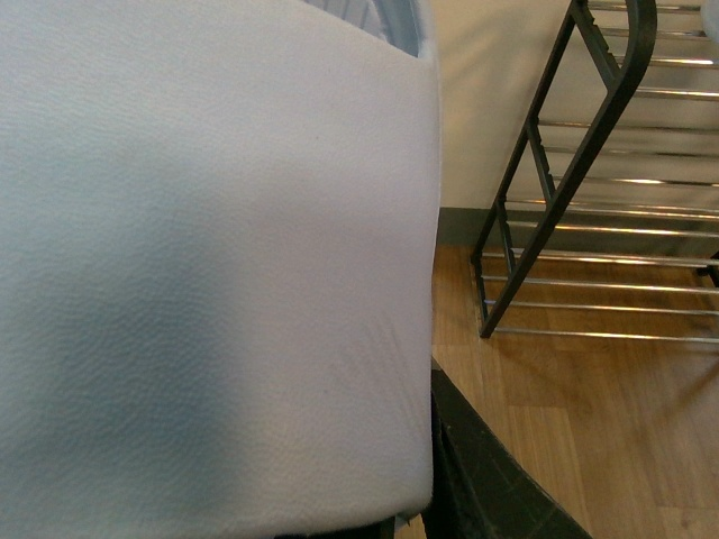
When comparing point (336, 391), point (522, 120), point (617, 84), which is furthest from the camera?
point (522, 120)

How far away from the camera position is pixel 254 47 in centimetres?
6.3

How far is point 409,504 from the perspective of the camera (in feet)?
0.21

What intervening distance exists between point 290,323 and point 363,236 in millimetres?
17

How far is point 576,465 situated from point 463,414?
61.3cm

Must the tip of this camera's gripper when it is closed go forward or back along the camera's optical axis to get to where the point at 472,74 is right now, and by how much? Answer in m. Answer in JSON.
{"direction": "forward", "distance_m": 0.398}

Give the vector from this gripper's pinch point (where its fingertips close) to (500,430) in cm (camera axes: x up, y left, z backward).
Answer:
(-18.6, -18.1, -49.8)

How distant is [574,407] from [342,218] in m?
0.66

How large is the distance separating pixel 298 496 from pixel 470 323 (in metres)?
0.65

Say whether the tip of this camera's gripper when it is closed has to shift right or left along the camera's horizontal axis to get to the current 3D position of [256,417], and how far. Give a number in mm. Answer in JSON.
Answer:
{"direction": "left", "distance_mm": 22}

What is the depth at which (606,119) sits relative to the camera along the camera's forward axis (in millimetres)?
354

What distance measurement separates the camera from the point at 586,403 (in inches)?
24.54

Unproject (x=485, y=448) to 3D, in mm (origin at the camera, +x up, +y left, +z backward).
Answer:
(-26, -19, -67)

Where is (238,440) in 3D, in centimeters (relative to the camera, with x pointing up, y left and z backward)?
(-2.1, 1.5, -5.7)

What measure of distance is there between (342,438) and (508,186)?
647mm

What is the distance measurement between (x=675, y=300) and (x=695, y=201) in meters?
0.16

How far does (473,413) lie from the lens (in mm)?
72

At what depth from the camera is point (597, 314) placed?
2.290 ft

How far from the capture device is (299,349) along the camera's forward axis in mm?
61

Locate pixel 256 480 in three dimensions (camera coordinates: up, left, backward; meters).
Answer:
(-0.026, 0.013, -0.056)

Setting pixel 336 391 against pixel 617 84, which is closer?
pixel 336 391

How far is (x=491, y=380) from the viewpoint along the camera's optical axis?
0.64 meters

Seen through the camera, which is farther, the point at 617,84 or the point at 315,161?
the point at 617,84

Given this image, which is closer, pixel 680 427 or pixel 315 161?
pixel 315 161

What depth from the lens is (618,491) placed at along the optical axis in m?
0.56

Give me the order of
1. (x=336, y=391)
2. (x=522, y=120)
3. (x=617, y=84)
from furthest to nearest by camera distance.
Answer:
(x=522, y=120)
(x=617, y=84)
(x=336, y=391)

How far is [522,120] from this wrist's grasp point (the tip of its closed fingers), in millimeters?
527
